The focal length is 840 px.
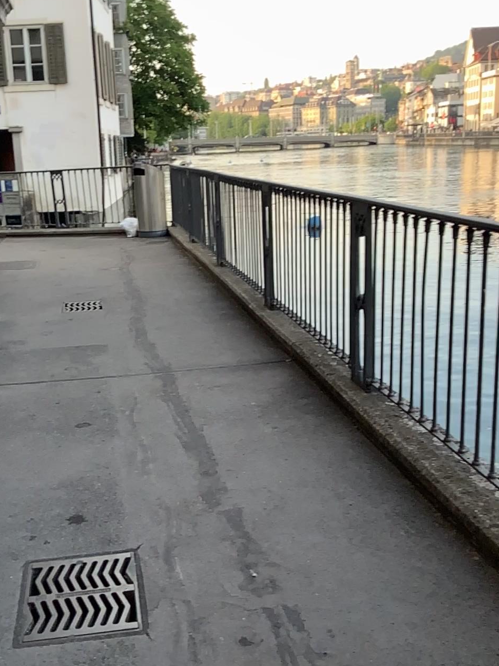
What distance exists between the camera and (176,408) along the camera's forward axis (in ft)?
15.3

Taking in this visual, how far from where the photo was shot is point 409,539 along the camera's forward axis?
3144 millimetres

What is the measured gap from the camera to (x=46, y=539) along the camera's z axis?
3.21 metres

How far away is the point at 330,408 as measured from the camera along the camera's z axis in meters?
4.75

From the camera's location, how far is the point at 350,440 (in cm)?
424

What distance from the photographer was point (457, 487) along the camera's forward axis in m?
3.22

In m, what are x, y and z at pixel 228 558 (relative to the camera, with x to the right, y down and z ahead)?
(-0.08, 0.82, 3.02)

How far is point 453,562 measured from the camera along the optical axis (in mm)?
2955

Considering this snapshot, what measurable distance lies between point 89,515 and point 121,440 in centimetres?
84

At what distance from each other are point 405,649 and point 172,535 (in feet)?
3.58

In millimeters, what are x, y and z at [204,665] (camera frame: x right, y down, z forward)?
(-130, 964, 2395)

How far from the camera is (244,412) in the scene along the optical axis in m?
4.61

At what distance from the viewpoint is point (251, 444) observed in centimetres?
414

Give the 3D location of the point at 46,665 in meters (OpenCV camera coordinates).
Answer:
(-0.60, 0.98, 2.41)
